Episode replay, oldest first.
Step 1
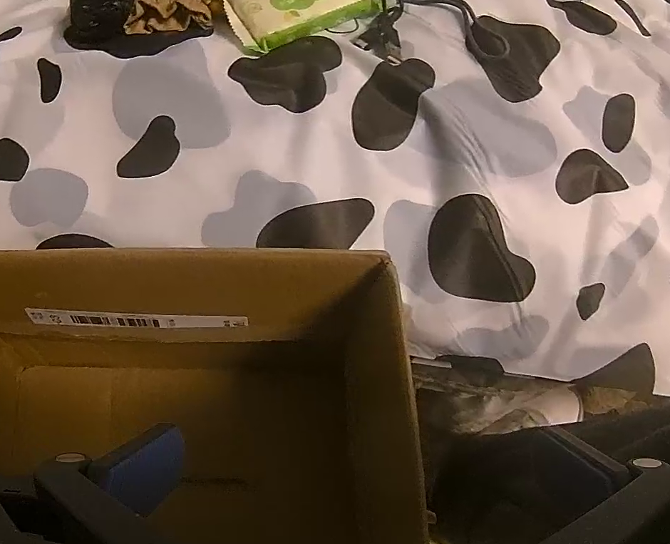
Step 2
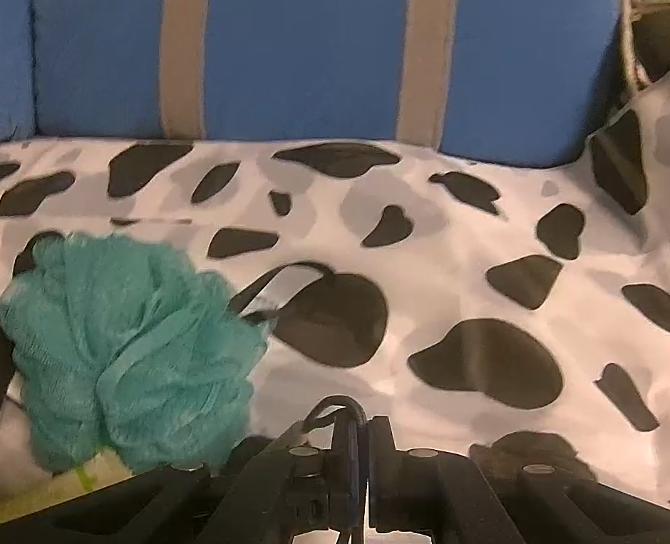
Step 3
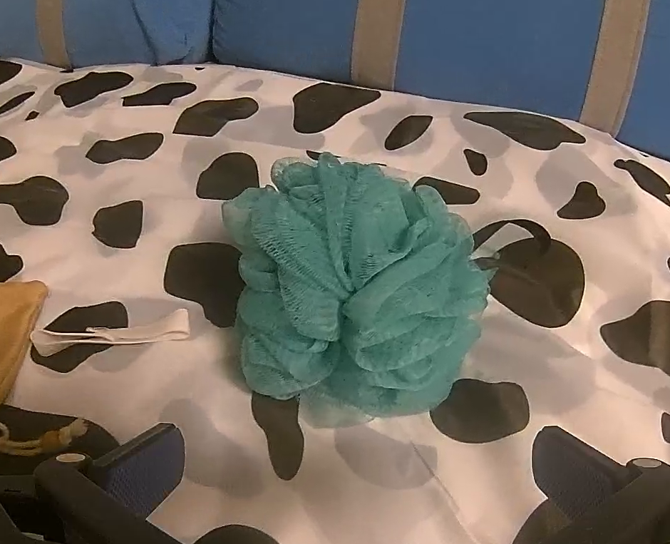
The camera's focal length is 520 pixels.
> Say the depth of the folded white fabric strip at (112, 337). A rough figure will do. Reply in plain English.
The distance between the lens and the folded white fabric strip at (112, 337) is 11 inches.
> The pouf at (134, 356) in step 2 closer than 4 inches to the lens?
No.
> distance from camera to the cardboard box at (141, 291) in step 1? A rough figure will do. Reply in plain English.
Judging by eye, the cardboard box at (141, 291) in step 1 is 10 inches from the camera.
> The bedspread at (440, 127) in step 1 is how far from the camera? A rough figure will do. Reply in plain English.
The distance between the lens and the bedspread at (440, 127) in step 1 is 12 inches.
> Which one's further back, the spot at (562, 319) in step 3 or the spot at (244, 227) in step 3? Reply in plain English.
Depth comparison of the spot at (562, 319) in step 3 and the spot at (244, 227) in step 3: the farther is the spot at (562, 319) in step 3.
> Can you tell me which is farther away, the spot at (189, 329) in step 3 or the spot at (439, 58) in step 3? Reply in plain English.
For the spot at (189, 329) in step 3 versus the spot at (439, 58) in step 3, the deeper object is the spot at (439, 58) in step 3.
